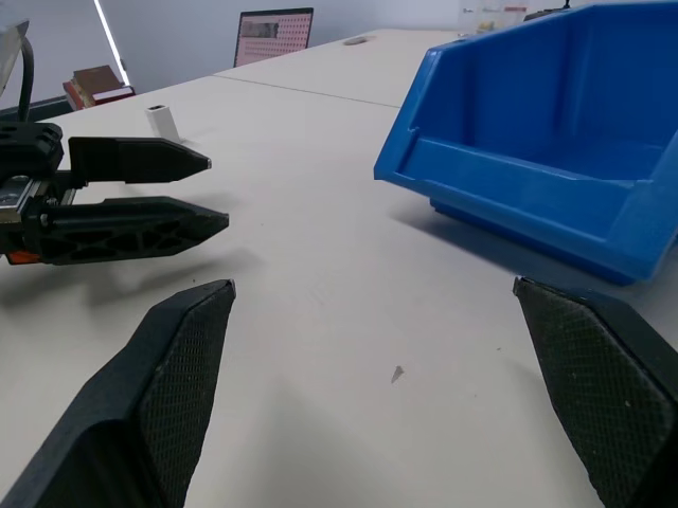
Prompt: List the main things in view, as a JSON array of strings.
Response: ["blue plastic bin", "black two-fingered gripper", "black gripper jaws at the photo's edge", "small white cylinder", "laptop", "brown and red box-like items", "white table"]

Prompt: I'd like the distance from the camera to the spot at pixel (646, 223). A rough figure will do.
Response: approximately 13 centimeters

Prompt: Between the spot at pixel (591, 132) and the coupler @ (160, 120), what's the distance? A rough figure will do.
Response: approximately 34 centimeters

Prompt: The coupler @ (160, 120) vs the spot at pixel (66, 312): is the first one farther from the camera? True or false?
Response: true

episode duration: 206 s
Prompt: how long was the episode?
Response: The episode lasted 206 s.

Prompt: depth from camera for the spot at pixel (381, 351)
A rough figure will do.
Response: approximately 15 centimeters

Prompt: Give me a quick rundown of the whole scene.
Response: A blue plastic bin sits on the right of a white table, with a second black gripper reaching in from the left. The camera's own dark jaws are open in the foreground with nothing between them. A small white cylinder stands further back, and an open laptop is in the background.

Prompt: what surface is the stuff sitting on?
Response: A white tabletop

